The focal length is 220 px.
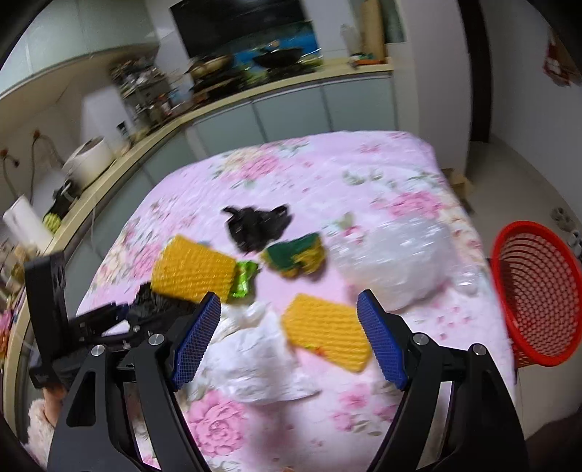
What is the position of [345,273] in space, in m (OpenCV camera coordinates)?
(0.042, 0.027, 0.162)

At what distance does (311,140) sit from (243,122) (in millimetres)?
822

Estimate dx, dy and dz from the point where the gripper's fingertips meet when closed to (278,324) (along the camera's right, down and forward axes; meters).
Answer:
(-0.009, 0.033, 0.042)

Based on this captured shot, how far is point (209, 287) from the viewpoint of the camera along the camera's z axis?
0.195 meters

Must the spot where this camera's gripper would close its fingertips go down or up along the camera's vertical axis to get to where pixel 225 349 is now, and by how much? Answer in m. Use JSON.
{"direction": "down", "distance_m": 0.049}

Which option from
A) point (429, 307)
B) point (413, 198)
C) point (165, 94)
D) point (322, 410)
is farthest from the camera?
point (165, 94)

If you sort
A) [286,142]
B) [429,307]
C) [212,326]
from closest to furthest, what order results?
[212,326] → [429,307] → [286,142]

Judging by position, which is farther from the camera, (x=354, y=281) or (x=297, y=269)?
(x=297, y=269)

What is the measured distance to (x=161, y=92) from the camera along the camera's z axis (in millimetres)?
1207

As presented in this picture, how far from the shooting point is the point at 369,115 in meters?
1.022

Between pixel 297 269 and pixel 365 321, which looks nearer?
pixel 365 321

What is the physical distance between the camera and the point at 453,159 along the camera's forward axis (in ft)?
2.858

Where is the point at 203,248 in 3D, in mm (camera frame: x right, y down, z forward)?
(-83, 10, 208)

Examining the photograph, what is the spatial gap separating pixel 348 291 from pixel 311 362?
75 millimetres

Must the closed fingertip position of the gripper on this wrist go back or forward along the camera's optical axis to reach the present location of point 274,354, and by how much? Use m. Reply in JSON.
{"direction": "forward", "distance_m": 0.026}

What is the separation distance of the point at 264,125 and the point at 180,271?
3.652ft

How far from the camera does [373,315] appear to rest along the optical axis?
0.095m

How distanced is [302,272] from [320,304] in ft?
0.189

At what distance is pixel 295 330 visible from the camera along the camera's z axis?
17.2 centimetres

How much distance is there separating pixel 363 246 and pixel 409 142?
33.6 centimetres

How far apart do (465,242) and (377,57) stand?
1.168 meters

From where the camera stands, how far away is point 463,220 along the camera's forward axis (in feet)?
0.686

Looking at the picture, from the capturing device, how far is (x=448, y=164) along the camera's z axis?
0.899 metres

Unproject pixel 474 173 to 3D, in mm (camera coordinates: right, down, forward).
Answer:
(1395, -488, 1193)

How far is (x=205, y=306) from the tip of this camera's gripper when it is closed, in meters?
0.052

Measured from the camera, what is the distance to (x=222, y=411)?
145mm

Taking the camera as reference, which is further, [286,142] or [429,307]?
[286,142]
